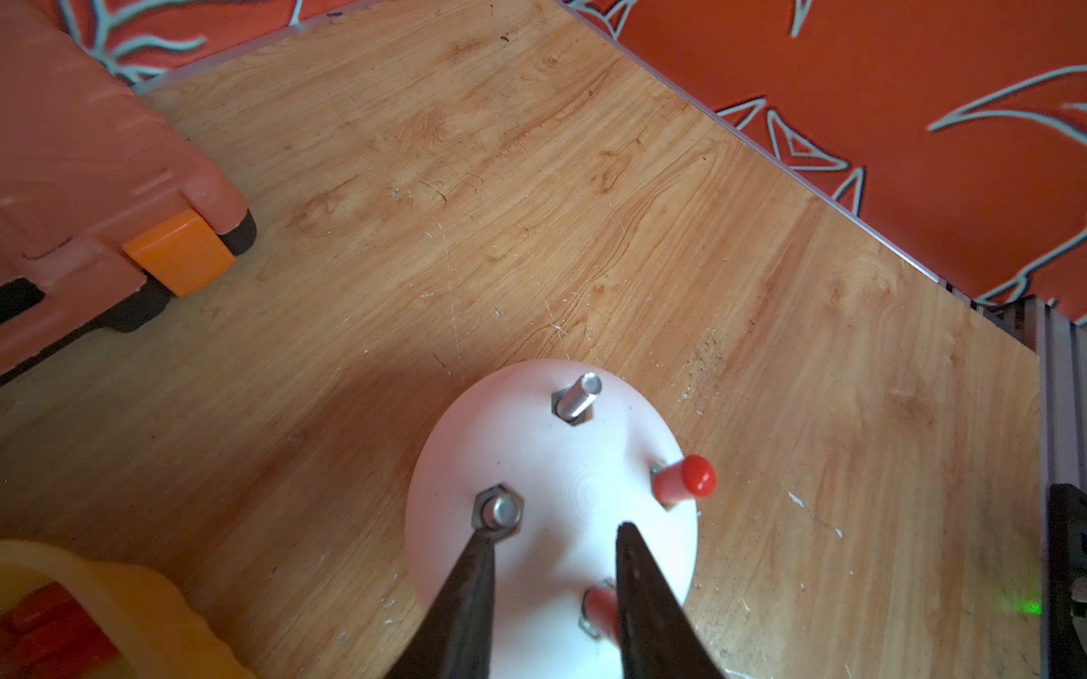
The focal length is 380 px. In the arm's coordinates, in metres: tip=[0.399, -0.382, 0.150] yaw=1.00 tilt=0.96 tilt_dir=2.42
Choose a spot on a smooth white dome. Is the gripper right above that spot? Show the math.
Smooth white dome: pixel (547, 459)
Spot straight below the gripper: (536, 543)
Offset right in the picture ≈ 0.003 m
Offset up in the picture ≈ 0.023 m
Picture right, in the arm's axes = (cos(yaw), sin(yaw)) = (cos(1.00), sin(1.00)) = (0.540, 0.841)
Picture up, in the arm's axes = (-sin(yaw), cos(yaw)) = (-0.841, 0.540)
Move = offset right × picture right + offset up × picture up = 0.003 × (0.540, 0.841) + 0.023 × (-0.841, 0.540) = (-0.018, 0.015) m
New position = tip + move = (0.399, -0.382) + (-0.018, 0.015) = (0.381, -0.367) m
Distance to move = √((-0.018)² + 0.015²) = 0.023 m
Lined up (within 0.02 m)? 0.023 ≥ 0.02, so no
